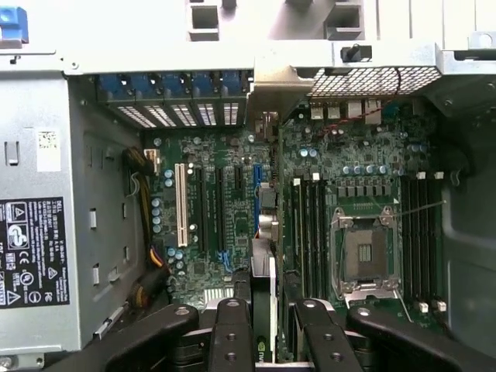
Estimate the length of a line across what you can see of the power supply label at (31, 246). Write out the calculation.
Physical size ~ 6.4 cm
Opposite edges: (29, 198), (35, 306)
Size in pixels = sqrt((35 - 29)**2 + (306 - 198)**2) = 108 px
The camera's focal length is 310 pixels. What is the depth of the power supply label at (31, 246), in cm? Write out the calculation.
Depth = focal length * physical size / size in pixels = 310 * 6.4 / 108 = 18.4 cm
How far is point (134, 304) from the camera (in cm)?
25.8
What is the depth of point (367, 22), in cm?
36.0
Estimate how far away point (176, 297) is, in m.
0.33
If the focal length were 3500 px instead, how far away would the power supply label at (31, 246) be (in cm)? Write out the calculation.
Depth = focal length * physical size / size in pixels = 3500 * 6.4 / 108 = 207.4 cm
